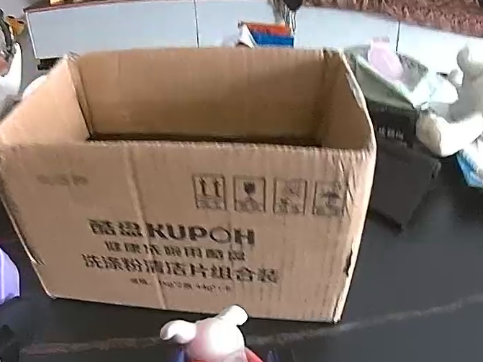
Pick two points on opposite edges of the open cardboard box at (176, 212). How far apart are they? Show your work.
Physical size: about 20.6 cm
Edges: (171, 310), (187, 47)
Size in the image = sqrt((187 - 171)^2 + (310 - 47)^2) = 263 px
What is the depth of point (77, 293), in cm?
33.7
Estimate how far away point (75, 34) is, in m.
1.410
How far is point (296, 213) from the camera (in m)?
0.244
